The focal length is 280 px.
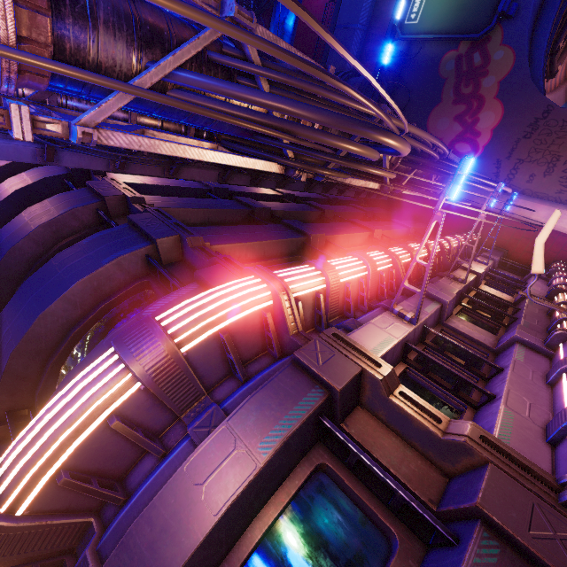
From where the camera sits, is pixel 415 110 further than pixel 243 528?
Yes

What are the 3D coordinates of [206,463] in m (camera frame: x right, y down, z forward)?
(-0.81, 1.90, 2.98)

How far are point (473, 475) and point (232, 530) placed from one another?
8.23ft

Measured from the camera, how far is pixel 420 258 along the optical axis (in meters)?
10.2

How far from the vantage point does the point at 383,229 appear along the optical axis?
14945mm

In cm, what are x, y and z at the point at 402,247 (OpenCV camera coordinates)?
(401, -121, 955)

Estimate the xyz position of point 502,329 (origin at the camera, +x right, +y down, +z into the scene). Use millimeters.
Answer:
(6435, 1339, 8320)

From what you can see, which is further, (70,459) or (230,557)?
(70,459)

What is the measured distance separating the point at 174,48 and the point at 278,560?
6.42 metres

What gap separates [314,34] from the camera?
111 ft

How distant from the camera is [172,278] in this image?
532 cm

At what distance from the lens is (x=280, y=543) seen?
3.04 m

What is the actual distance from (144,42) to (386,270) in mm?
7016

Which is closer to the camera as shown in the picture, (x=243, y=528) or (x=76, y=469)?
(x=243, y=528)

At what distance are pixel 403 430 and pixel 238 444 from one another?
6.53 feet

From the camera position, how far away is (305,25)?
3447cm

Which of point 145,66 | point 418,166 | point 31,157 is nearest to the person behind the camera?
point 145,66

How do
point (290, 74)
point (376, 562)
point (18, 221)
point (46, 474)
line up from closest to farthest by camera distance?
point (376, 562), point (46, 474), point (290, 74), point (18, 221)

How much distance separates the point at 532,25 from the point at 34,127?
24392 millimetres

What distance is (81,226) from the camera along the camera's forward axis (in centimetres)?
744

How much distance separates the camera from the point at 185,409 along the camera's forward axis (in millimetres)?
3818

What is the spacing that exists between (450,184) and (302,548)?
571cm

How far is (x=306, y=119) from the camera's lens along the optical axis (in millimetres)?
3932
